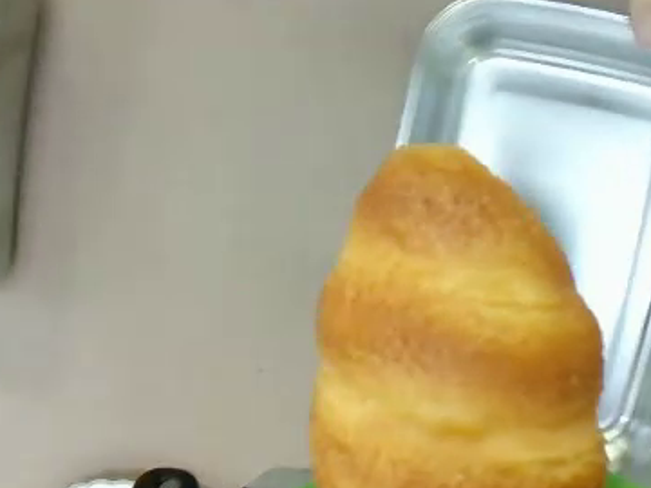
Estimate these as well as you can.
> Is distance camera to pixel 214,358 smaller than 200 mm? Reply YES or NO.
NO
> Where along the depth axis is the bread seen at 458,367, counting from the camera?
The bread seen at 458,367 has a depth from the camera of 92 mm.
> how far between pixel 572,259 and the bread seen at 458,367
distance from pixel 572,259 to the bread seen at 458,367 is roughly 193 mm
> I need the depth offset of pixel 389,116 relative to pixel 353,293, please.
In this image, pixel 389,116 is behind pixel 353,293 by roughly 179 mm.
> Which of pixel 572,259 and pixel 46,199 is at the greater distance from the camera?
In terms of distance to the camera, between pixel 572,259 and pixel 46,199 the larger belongs to pixel 46,199.
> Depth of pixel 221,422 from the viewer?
The distance between the lens and pixel 221,422 is 324 mm.
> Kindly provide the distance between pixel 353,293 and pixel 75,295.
Pixel 75,295 lies at a distance from pixel 353,293 of about 277 mm.
